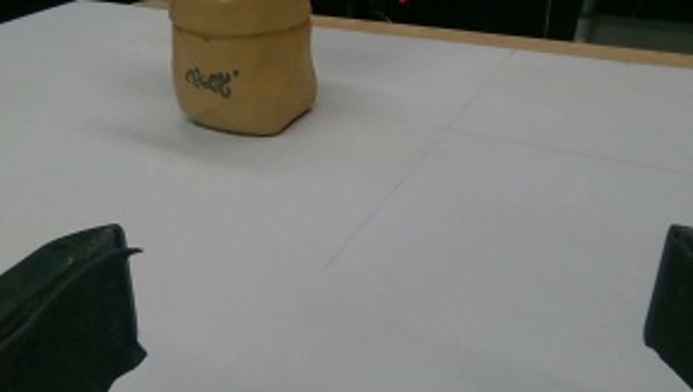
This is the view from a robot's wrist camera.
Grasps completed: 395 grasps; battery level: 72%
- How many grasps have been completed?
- 395 grasps have been completed.
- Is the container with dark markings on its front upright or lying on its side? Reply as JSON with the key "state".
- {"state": "upright"}
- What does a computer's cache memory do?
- It keeps frequently used data close at hand so the processor can get to it faster.
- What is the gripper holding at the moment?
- Nothing.
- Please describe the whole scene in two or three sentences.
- A tan, soft-looking container with a folded-over top and dark decorative lettering stands on a white surface. Two dark gripper fingers reach in from the left and right edges of the view. The background beyond the table's wooden edge is mostly dark.
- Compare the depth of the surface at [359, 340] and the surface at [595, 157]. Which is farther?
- the surface at [595, 157]
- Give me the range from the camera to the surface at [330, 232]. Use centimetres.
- 22.5 centimetres
